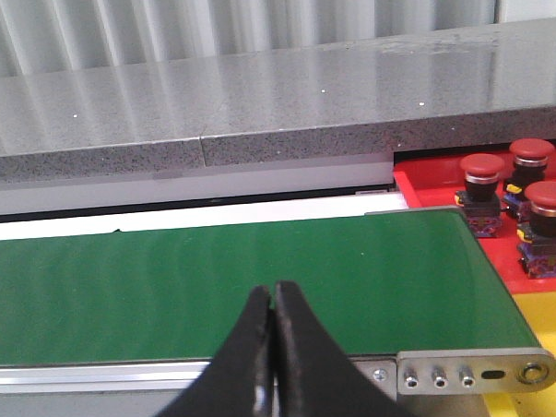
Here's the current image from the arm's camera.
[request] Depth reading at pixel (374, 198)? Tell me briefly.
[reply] 55 centimeters from the camera.
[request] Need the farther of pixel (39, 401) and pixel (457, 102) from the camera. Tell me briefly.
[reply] It would be pixel (457, 102).
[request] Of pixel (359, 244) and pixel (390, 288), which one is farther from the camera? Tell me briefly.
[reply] pixel (359, 244)
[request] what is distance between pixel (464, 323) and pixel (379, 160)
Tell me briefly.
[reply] My estimate is 30 centimeters.
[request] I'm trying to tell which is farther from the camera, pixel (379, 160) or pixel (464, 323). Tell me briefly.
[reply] That's pixel (379, 160).
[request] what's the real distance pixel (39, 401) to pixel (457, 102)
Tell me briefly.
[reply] About 50 centimeters apart.
